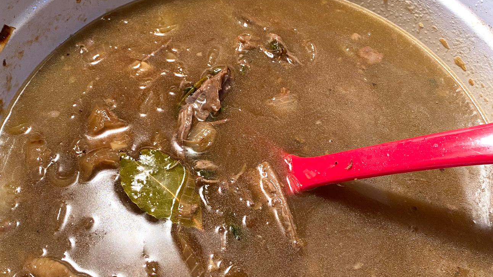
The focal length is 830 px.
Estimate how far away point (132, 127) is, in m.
0.42
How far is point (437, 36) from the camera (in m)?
0.44
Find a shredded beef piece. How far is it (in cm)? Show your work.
Pixel: (277, 202)
Edges: (261, 162), (298, 247)
Size in the image = √((298 − 261)² + (247 − 162)²) = 93 px
Actual size ≈ 4.4 cm
Distance from the camera = focal length × actual size / size in the image = 830 × 4.4 / 93 = 39.3 cm
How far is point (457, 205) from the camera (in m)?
0.40
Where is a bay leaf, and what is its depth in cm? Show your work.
Pixel: (160, 186)
Edges: (121, 155), (200, 220)
Size in the image = √((200 − 121)² + (220 − 155)²) = 102 px
Actual size ≈ 4.9 cm
Distance from the camera = focal length × actual size / size in the image = 830 × 4.9 / 102 = 39.9 cm
